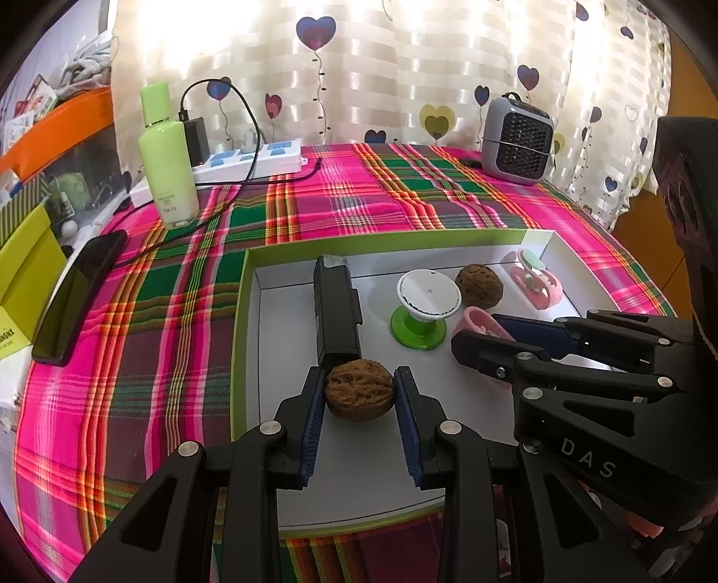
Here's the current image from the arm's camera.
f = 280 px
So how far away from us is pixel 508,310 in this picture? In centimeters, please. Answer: 17.3 centimeters
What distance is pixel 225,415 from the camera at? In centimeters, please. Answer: 12.0 centimeters
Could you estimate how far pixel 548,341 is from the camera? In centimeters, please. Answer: 11.7 centimeters
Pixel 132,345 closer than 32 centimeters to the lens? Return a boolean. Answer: true
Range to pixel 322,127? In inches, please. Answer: 16.1 inches
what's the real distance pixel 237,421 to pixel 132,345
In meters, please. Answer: 0.122 meters
